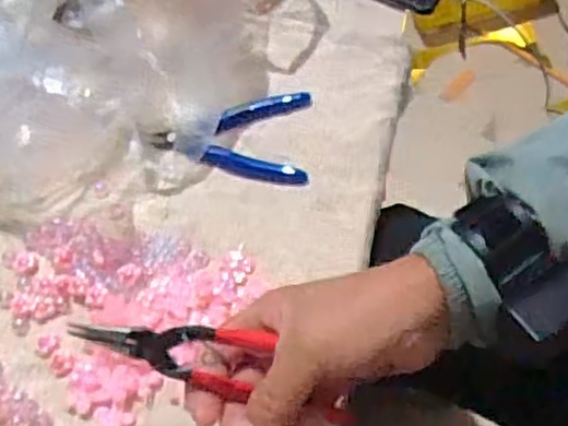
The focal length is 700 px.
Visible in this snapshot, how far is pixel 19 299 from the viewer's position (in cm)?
52.5

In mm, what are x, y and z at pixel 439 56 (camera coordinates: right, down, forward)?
(278, -280, 1204)

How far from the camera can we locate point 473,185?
371mm

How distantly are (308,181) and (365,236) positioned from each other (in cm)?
6.2

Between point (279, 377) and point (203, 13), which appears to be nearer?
point (279, 377)

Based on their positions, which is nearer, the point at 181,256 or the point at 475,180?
the point at 475,180

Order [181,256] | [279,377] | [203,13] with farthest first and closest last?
[203,13]
[181,256]
[279,377]

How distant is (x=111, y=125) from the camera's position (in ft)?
1.829

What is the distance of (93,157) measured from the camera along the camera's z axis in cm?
56.0

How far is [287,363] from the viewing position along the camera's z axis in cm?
33.5

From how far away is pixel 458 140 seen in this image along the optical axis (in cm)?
113.3

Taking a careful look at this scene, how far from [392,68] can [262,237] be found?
0.596ft

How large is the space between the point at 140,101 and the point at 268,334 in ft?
0.849

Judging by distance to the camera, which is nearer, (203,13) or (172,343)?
(172,343)

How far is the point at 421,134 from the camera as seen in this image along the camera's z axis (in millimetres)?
1123

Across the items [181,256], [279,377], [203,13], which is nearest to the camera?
[279,377]

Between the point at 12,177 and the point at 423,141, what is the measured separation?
711mm

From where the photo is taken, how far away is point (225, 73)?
59.4cm

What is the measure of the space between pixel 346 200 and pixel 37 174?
0.219 meters

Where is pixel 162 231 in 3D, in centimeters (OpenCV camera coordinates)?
(-8.1, 1.2, 53.1)

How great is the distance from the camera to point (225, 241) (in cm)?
52.0

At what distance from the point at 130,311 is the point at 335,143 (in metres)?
0.188

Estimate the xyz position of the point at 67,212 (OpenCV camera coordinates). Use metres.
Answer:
(-0.147, -0.002, 0.548)
